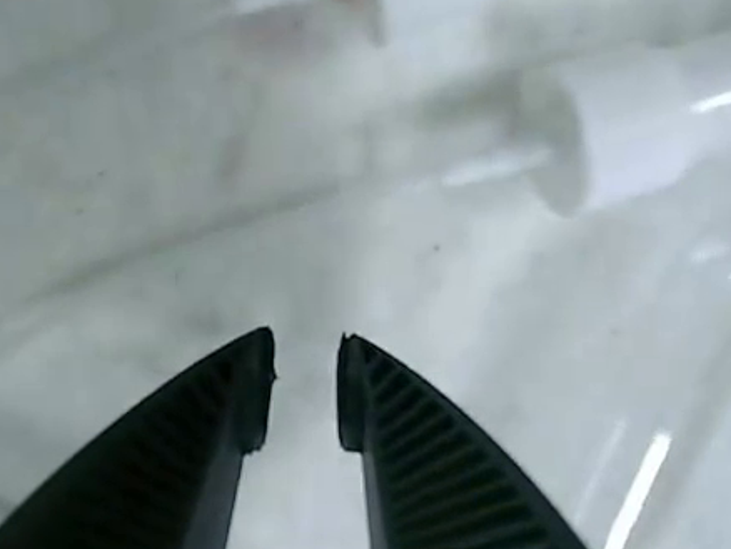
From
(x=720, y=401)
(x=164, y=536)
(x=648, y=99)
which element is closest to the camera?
(x=164, y=536)

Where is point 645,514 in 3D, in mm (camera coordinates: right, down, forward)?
(56, 48, 153)

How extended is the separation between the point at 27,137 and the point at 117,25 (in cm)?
2.3

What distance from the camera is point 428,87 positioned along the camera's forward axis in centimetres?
12.7

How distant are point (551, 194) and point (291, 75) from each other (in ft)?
0.16

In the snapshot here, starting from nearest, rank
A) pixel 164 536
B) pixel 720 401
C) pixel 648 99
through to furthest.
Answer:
pixel 164 536, pixel 648 99, pixel 720 401

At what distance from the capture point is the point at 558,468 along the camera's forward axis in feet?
0.48

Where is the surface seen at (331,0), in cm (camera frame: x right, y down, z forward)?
(-0.6, -4.4, 12.2)

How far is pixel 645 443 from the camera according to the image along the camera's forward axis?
5.86 inches

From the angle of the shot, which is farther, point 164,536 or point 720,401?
point 720,401

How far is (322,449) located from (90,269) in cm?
5.3

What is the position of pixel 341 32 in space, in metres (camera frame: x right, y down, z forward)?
(-0.004, -0.040, 0.123)

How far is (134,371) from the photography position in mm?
131

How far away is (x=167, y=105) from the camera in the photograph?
122 millimetres

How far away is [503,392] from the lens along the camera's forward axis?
142mm

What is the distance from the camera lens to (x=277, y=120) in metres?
0.12

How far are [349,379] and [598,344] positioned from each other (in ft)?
0.17

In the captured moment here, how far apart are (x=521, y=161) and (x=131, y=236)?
6.8 cm

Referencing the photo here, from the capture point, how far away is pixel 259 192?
12.7cm

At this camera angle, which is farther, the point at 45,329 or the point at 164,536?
the point at 45,329

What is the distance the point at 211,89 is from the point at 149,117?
0.01 metres

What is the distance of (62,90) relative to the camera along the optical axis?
119 millimetres
